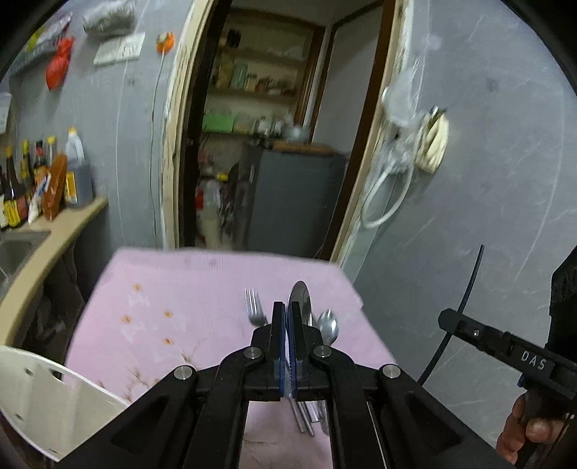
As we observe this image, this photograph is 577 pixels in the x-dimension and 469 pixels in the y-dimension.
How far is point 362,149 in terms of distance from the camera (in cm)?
76.2

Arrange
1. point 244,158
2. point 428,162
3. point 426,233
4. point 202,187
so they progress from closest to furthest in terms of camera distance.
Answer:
1. point 428,162
2. point 426,233
3. point 244,158
4. point 202,187

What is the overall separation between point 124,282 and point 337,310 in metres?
0.367

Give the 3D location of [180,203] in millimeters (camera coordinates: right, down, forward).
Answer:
(-379, -174, 727)

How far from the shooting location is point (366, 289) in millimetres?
957

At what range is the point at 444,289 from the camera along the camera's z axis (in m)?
0.564

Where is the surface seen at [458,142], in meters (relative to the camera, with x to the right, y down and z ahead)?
(0.546, -0.345, 0.475)

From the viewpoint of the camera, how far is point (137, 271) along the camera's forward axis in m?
0.320

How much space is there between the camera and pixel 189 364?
0.233 meters

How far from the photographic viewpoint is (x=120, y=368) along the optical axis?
0.624 ft

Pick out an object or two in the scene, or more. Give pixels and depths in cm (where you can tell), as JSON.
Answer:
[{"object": "white perforated container", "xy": [43, 400]}, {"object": "fork", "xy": [254, 308], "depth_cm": 33.5}, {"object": "steel spoon", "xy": [300, 301], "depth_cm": 13.2}, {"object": "pink tablecloth", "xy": [187, 289], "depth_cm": 32.9}]

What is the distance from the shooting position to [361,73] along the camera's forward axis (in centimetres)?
91.8

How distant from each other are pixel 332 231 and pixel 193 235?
3.435 feet

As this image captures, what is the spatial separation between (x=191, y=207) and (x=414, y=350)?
1505mm

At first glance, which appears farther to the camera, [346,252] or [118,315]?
[346,252]

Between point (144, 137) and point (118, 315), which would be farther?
point (144, 137)

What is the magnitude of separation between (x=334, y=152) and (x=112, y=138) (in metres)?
1.043

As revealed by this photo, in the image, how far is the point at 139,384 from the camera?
18.7cm
